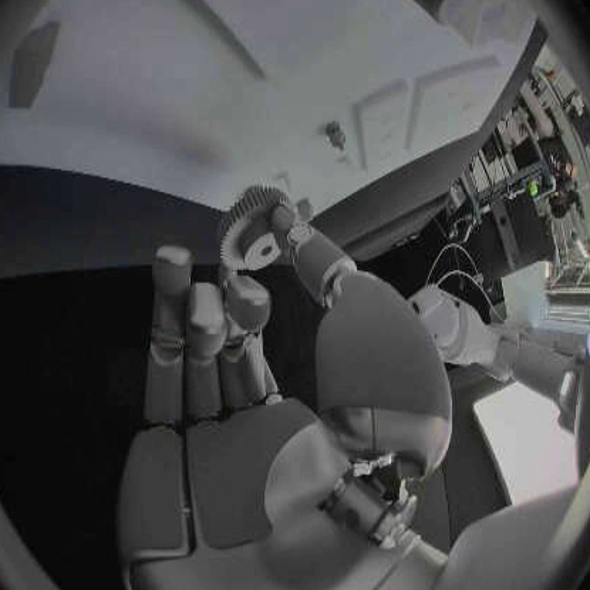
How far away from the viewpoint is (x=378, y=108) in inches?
5.12

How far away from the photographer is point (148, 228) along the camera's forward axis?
0.17 metres

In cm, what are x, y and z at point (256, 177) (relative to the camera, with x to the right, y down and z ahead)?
(-3.8, -9.5, 17.5)

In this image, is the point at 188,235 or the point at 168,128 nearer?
the point at 168,128

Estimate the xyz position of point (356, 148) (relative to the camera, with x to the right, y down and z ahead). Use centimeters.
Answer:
(7.1, -13.2, 18.7)

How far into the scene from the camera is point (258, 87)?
91 mm

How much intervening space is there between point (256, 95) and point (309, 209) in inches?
6.40

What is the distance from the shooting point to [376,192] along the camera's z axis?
14.04 inches

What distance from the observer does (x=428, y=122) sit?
6.38 inches

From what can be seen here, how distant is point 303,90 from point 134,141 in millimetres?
117

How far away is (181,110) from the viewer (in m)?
0.08

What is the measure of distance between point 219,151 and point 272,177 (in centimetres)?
7.0

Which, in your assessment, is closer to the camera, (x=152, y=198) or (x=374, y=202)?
(x=152, y=198)

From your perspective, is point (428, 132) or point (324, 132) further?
point (428, 132)

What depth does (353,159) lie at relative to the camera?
0.678 ft

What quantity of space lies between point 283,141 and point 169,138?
0.304 feet

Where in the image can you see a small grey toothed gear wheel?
(246, 229)

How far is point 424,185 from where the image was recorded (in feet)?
1.35
